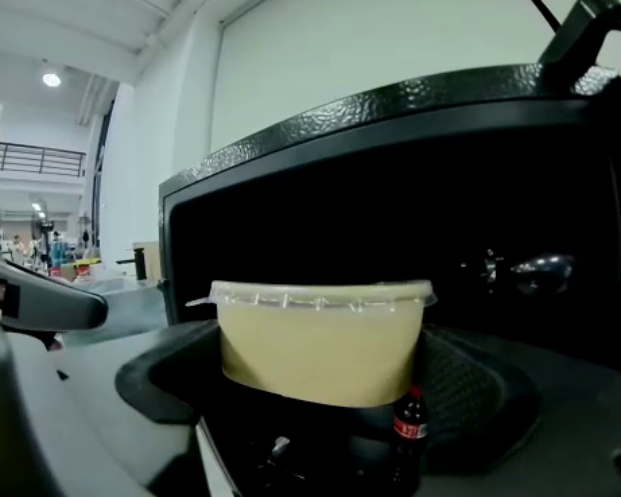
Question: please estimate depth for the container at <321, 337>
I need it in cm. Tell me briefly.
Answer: The container at <321, 337> appears at a camera distance of 8.4 centimeters.

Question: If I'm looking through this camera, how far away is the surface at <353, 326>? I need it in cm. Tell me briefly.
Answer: From the lens, the surface at <353, 326> is about 8.1 centimeters away.

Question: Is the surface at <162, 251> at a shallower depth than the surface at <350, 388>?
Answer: No.

